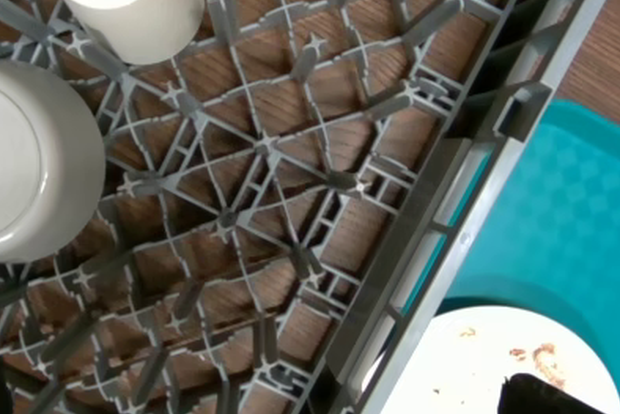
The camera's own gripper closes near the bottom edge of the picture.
Question: Would lining up on the teal tray at x=592, y=254 mean heading right?
A. No
B. Yes
Answer: B

Question: Along the viewing direction, how far away is the teal tray at x=592, y=254?
A. 35.2 centimetres
B. 22.6 centimetres
C. 14.4 centimetres
D. 55.0 centimetres
Answer: A

